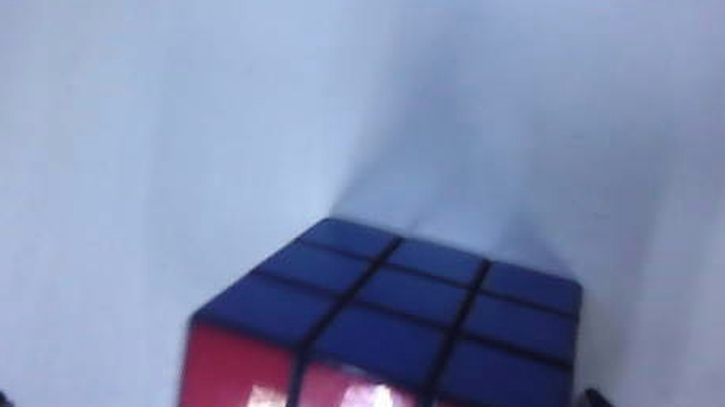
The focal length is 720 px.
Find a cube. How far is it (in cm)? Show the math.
Location: (377, 369)
Opposite edges: (184, 362), (572, 362)
Apparent size = 572 − 184 = 388 px
Real size ≈ 6.1 cm
Distance = focal length × real size / apparent size = 720 × 6.1 / 388 = 11.3 cm
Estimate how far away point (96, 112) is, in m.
0.186
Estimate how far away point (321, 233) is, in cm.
15.5
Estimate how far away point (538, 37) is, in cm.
14.8
